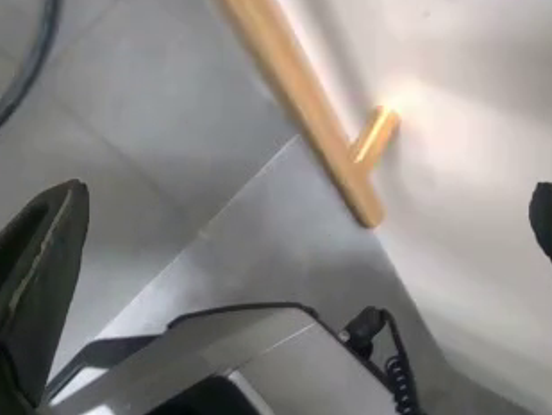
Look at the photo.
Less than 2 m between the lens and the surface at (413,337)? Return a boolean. true
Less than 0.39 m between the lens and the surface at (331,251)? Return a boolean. false
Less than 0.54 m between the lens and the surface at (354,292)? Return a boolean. false
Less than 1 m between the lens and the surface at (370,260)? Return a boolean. true
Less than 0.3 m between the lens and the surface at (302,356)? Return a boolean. false
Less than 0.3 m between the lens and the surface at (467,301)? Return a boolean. false
